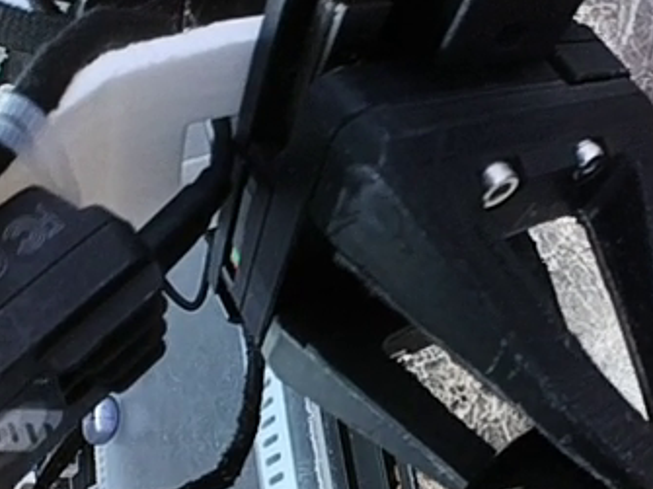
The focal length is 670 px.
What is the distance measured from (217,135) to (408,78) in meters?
0.039

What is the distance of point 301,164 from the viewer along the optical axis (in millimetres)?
103

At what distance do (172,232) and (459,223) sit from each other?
0.150 feet

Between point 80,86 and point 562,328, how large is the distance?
0.260ft

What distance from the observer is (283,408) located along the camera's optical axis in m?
0.354

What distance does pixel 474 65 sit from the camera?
0.101 m

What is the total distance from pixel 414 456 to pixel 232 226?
0.190ft

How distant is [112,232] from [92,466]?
69.3cm

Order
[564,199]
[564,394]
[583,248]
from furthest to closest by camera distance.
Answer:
[583,248] → [564,199] → [564,394]

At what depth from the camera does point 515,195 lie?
0.097 meters

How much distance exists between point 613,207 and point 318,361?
60 mm

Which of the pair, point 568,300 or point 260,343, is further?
point 568,300

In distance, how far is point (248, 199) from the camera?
123 millimetres

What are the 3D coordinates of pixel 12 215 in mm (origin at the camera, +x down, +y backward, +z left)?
(-5, -87, 44)

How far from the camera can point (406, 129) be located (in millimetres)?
89

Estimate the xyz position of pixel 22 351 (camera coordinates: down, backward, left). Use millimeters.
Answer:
(12, -76, 38)

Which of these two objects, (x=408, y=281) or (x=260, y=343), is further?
(x=260, y=343)

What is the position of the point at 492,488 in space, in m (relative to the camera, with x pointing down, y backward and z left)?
(0.037, -0.094, -0.025)

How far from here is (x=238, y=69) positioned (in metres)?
0.108

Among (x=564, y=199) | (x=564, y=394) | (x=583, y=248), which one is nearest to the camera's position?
(x=564, y=394)

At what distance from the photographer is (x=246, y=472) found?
38.0 cm

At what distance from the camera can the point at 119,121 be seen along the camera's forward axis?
0.335ft
